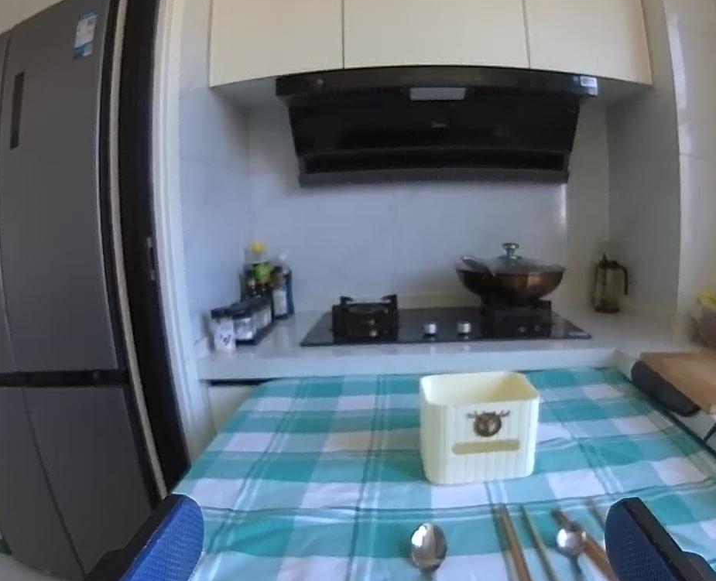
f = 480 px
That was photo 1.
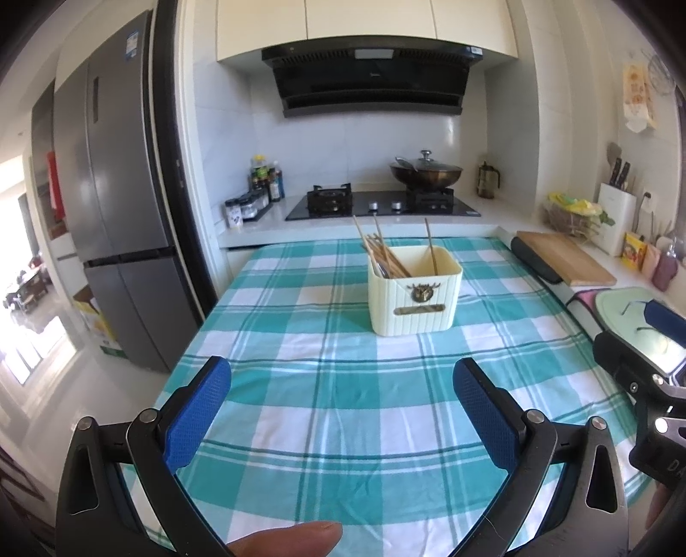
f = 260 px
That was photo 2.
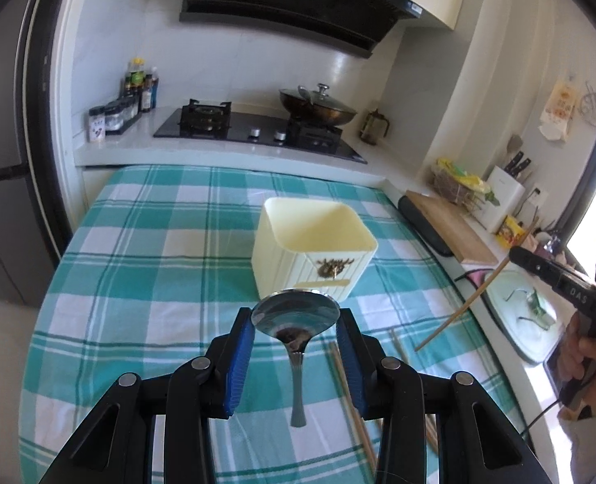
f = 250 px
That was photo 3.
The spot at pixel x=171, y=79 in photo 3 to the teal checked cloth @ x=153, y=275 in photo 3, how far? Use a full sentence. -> The estimated distance from the teal checked cloth @ x=153, y=275 in photo 3 to the spot at pixel x=171, y=79 in photo 3 is 102.2 cm.
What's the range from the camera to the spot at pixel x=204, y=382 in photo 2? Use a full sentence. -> The picture puts the spot at pixel x=204, y=382 in photo 2 at a depth of 8.7 cm.
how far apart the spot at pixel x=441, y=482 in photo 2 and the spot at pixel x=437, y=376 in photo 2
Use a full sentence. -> The actual distance between the spot at pixel x=441, y=482 in photo 2 and the spot at pixel x=437, y=376 in photo 2 is close to 18.1 cm.
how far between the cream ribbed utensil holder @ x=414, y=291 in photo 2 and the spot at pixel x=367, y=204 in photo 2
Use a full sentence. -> The cream ribbed utensil holder @ x=414, y=291 in photo 2 and the spot at pixel x=367, y=204 in photo 2 are 73.7 cm apart.
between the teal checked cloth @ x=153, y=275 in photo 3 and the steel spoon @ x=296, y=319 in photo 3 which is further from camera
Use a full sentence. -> Comparing the steel spoon @ x=296, y=319 in photo 3 and the teal checked cloth @ x=153, y=275 in photo 3, the more distant object is the teal checked cloth.
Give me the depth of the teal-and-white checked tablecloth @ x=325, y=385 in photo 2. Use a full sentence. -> The picture puts the teal-and-white checked tablecloth @ x=325, y=385 in photo 2 at a depth of 39.9 cm.
